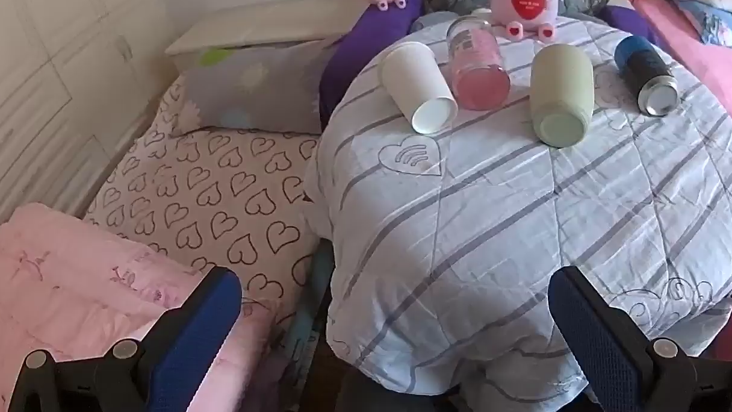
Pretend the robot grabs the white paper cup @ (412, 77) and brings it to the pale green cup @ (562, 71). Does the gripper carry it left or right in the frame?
Right
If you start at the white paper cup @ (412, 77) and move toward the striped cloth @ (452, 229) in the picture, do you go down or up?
Down
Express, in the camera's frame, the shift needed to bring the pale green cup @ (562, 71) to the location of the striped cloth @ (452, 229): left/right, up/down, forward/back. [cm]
Left: 13.1 centimetres; down: 15.5 centimetres; back: 4.7 centimetres
